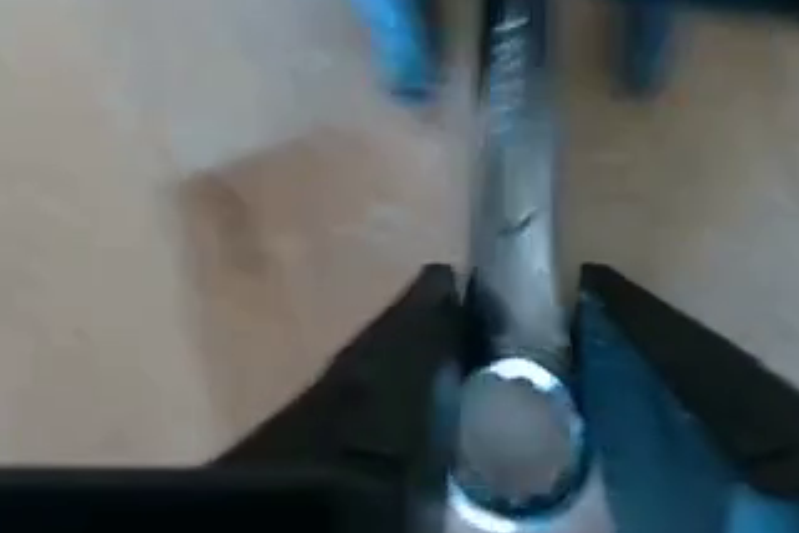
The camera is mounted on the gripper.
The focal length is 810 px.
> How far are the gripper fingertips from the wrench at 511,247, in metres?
0.013 metres
